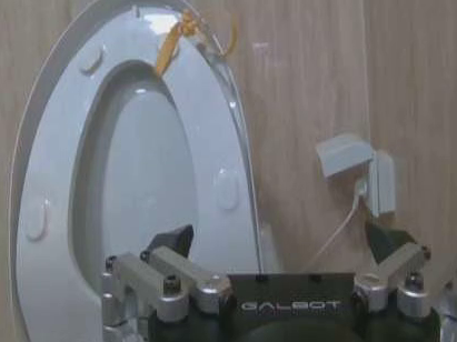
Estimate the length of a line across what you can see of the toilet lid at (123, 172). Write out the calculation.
True size ≈ 37.9 cm
Edge pixels: (11, 186), (247, 157)
Size in pixels = √((247 - 11)² + (186 - 157)²) = 238 px
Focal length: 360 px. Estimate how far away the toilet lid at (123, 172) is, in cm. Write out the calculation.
Distance from the camera = focal length × true size / size in pixels = 360 × 37.9 / 238 = 57.3 cm
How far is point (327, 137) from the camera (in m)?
0.89
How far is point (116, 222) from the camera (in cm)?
61.2
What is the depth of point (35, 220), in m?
0.55
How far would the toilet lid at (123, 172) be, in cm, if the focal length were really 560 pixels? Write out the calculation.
Distance from the camera = focal length × true size / size in pixels = 560 × 37.9 / 238 = 89.2 cm
